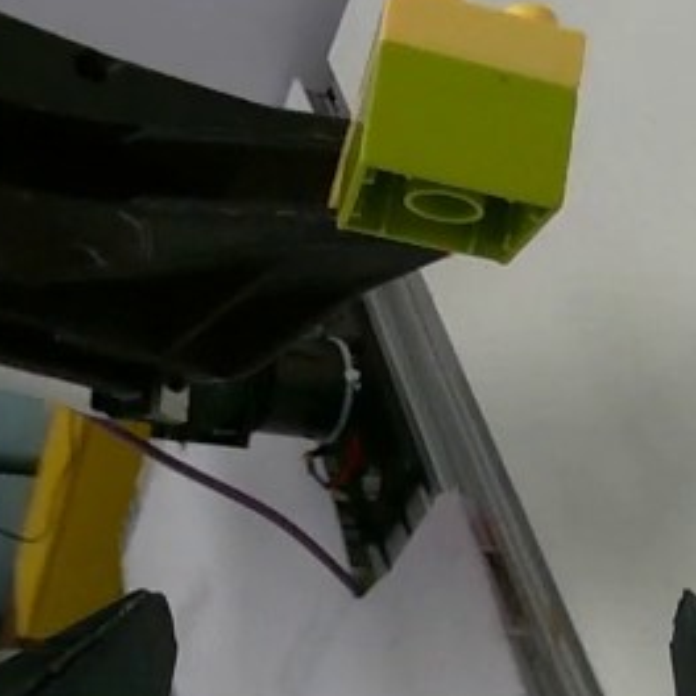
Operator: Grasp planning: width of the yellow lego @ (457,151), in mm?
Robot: The yellow lego @ (457,151) is approximately 32 mm in width.
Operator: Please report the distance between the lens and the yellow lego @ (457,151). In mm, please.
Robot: From the lens, the yellow lego @ (457,151) is about 155 mm away.
